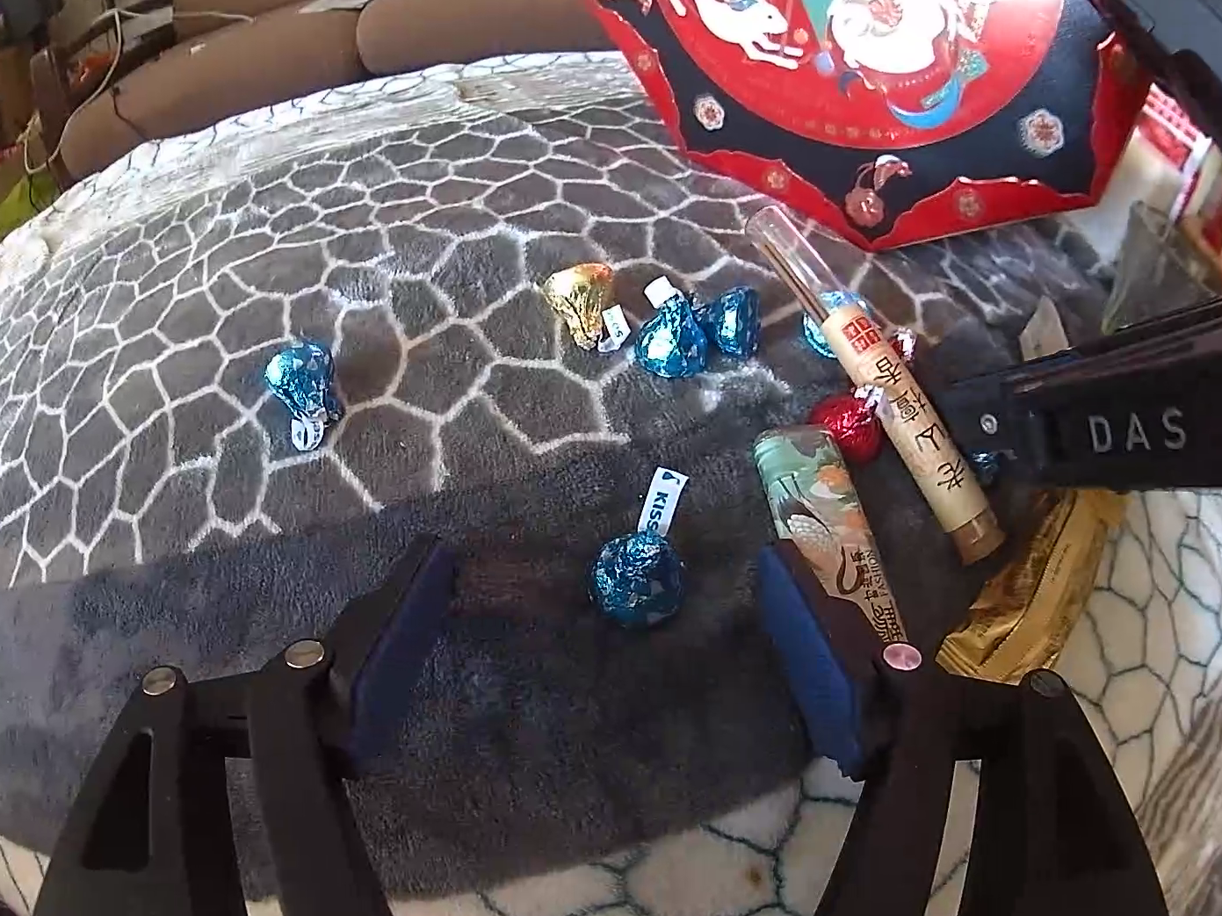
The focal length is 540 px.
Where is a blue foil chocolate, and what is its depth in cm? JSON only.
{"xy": [638, 574], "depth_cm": 10.9}
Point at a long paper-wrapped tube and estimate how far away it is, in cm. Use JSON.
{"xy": [867, 357], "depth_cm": 13.9}
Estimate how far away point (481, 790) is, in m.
0.087
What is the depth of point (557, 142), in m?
0.252
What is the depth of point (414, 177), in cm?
23.0
